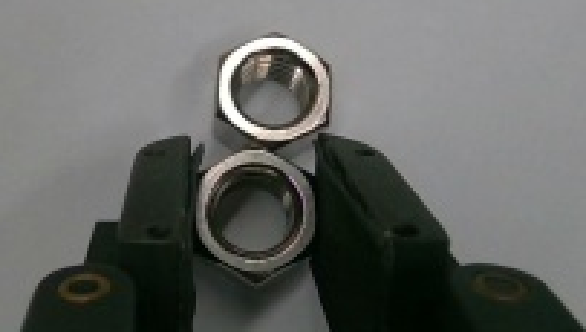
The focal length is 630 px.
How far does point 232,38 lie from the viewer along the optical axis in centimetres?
12.7

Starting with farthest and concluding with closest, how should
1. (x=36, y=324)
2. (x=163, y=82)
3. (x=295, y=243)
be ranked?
(x=163, y=82)
(x=295, y=243)
(x=36, y=324)

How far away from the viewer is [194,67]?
0.407 ft

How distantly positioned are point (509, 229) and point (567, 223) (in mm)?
11

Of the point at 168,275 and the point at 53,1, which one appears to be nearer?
the point at 168,275

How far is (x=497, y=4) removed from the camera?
5.47 inches

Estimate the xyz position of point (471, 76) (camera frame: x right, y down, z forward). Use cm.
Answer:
(3.5, -1.8, 13.4)

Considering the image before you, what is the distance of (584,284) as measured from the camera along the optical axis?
126 mm

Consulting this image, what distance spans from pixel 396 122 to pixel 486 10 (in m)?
0.033

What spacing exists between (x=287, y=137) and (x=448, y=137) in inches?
1.72

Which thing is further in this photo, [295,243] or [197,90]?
[197,90]

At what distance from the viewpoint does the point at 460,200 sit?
126mm

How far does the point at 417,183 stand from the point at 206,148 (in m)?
0.041

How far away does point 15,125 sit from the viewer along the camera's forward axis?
11.5 centimetres

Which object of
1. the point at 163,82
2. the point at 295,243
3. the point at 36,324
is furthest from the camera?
the point at 163,82

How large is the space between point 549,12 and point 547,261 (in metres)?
0.052

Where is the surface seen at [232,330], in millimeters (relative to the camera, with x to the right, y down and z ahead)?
(-11, 29, 113)

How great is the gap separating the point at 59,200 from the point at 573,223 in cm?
9.7

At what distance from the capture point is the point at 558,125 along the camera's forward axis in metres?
0.134

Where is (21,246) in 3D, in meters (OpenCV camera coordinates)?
(-0.050, 0.015, 0.110)

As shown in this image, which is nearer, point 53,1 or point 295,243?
point 295,243

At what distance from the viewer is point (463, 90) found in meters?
0.132

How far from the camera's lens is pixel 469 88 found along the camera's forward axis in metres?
0.133
